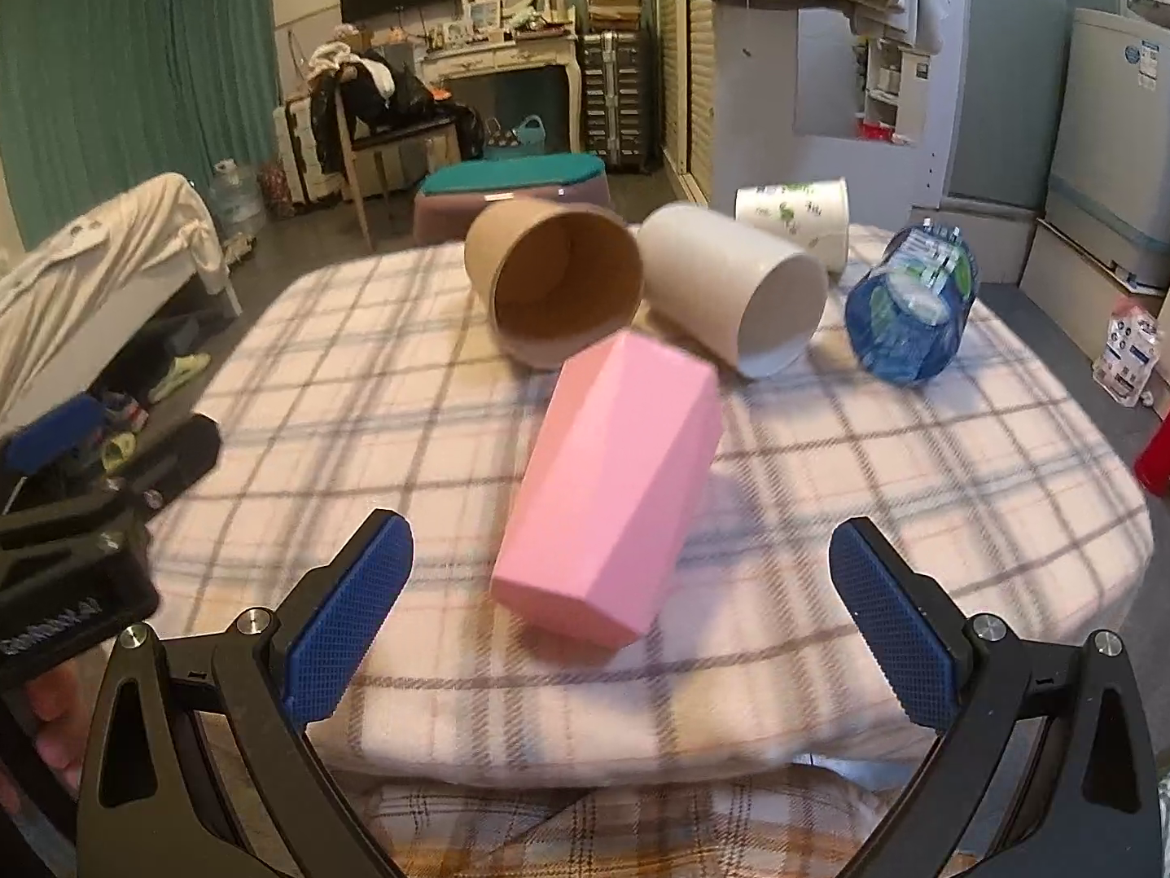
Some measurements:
The longest visible dimension of the white cup at 734,285 is 11.5 centimetres.
Edge to edge, the white cup at 734,285 spans 6.4 centimetres.
Looking at the white cup at 734,285 and the plaid cloth at 372,388, the camera sits closer to the white cup.
In this photo, of the pink hexagonal cup at 630,432 and the brown paper cup at 558,274, the one closer to the camera is the pink hexagonal cup.
